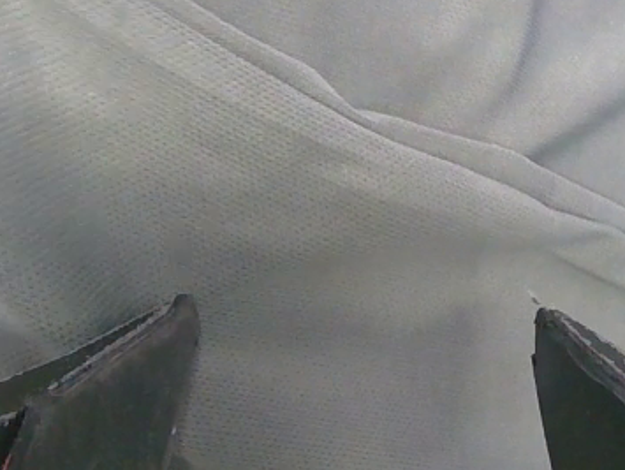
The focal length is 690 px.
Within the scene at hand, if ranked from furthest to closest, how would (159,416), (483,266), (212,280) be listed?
(483,266) > (212,280) > (159,416)

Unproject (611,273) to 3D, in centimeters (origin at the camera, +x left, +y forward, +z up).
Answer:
(-9.2, 20.4, -1.2)

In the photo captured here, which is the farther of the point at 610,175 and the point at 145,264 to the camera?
the point at 610,175

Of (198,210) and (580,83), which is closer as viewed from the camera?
(198,210)

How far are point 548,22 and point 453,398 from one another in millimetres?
109

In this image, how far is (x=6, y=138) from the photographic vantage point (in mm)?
136

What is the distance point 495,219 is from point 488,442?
0.065 m

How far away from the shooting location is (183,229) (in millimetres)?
151

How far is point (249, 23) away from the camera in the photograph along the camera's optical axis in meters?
0.155

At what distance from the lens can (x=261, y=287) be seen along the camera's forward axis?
0.160 m

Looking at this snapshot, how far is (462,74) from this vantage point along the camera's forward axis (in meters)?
0.178

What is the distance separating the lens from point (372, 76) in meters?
0.168

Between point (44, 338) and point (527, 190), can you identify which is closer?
point (44, 338)

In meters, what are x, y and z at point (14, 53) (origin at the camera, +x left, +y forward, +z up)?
(0.056, 0.136, 0.034)

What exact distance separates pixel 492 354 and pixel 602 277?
0.045 metres

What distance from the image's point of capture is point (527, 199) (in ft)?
0.610

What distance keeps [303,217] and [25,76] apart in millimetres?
62

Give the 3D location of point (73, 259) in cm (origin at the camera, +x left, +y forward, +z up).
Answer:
(4.7, 14.3, -0.5)

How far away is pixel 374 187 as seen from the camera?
0.529ft

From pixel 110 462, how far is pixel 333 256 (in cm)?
7.1

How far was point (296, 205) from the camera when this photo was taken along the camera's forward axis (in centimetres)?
15.7

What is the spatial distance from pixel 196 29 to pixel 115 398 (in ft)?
0.255

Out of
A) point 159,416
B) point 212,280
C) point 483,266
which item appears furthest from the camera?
point 483,266
